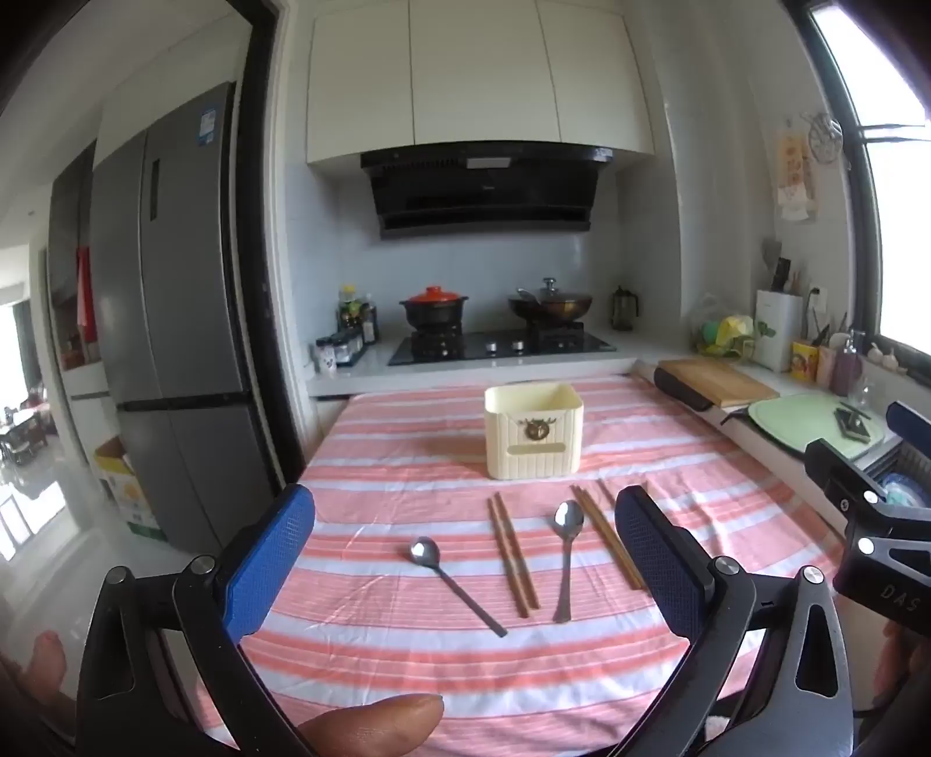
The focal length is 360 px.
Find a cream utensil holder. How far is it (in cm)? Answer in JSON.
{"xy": [531, 421], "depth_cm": 54.2}
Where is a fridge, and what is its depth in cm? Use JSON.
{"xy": [169, 332], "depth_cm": 88.0}
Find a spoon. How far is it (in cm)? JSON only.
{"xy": [425, 553], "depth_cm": 41.0}
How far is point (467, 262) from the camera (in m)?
1.456
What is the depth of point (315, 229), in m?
1.109
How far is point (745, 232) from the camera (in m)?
0.814
